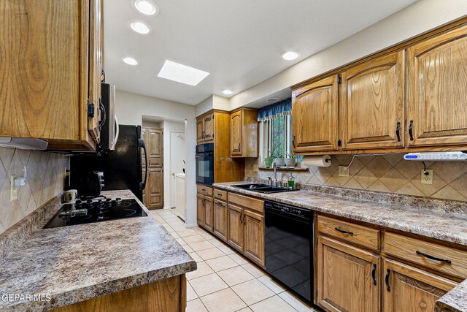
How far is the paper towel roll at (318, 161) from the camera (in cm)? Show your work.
Endpoints: (302, 161), (331, 161)
Physical span ~ 31.2 cm
Apparent span = 331 - 302 = 29 px
Focal length ~ 210 px
Distance = focal length * physical span / apparent span = 210 * 31.2 / 29 = 225.9 cm
